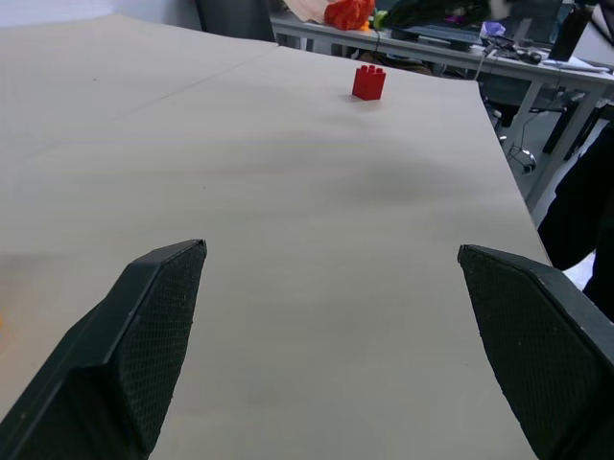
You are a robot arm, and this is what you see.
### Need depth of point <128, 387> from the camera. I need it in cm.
6.0 cm

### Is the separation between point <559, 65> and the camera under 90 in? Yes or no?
yes

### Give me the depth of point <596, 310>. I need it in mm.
65 mm

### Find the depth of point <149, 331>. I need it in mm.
66 mm

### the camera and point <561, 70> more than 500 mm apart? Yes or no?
yes

